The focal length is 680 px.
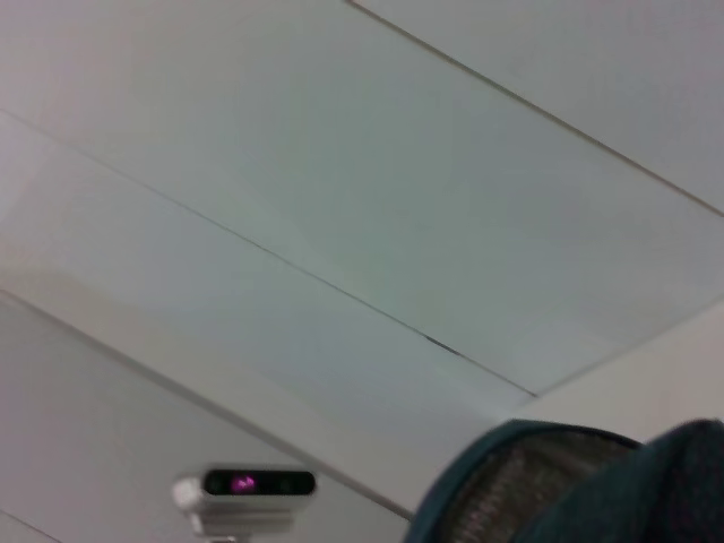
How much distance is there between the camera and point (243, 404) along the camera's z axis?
116.8 centimetres

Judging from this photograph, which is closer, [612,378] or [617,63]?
[617,63]

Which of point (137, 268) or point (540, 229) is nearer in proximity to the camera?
point (540, 229)

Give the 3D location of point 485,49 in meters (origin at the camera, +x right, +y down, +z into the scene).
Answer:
(0.072, -0.140, 0.431)

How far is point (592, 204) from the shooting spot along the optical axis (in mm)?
507

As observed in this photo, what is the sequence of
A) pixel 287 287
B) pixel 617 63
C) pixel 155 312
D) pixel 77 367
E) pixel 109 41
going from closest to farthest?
1. pixel 617 63
2. pixel 109 41
3. pixel 287 287
4. pixel 155 312
5. pixel 77 367

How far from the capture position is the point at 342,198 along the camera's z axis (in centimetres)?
60.5

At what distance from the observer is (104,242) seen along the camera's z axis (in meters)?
0.85

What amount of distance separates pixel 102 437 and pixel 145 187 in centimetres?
71.9

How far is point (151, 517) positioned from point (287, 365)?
19.44 inches

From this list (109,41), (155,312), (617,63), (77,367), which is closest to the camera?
(617,63)

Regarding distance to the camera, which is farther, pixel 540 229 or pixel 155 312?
pixel 155 312

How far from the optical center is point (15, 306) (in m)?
1.29

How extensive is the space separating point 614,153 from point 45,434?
1136 mm

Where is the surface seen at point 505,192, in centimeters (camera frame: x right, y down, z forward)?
(10.4, -6.2, 52.9)

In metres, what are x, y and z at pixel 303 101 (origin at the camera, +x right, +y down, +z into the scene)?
(-0.050, -0.131, 0.523)

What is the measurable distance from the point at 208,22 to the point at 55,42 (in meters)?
0.16

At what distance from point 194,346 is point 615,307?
656 mm

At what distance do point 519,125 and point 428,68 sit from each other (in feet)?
0.24

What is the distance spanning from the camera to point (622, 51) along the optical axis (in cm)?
40.1

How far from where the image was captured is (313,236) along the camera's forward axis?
673mm

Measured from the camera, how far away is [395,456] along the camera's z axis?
1093 mm

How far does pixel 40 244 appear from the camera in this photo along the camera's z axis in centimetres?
92.8
